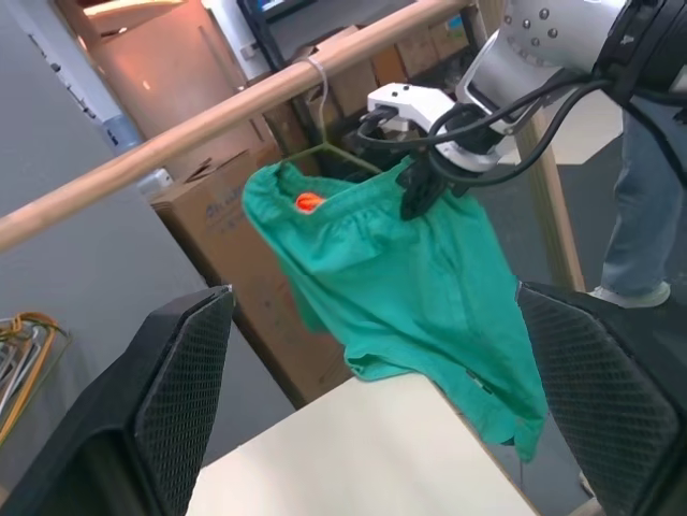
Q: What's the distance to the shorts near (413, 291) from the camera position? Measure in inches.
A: about 17.9 in
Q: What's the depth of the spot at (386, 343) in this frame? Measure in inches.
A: about 18.5 in
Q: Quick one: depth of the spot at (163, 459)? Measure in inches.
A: about 2.6 in
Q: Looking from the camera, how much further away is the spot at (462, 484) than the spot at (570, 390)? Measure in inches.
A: about 9.6 in
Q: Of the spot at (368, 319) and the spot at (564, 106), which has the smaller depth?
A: the spot at (564, 106)
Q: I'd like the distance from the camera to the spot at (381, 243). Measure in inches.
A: about 17.2 in
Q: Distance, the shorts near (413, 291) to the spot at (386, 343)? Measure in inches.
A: about 2.6 in
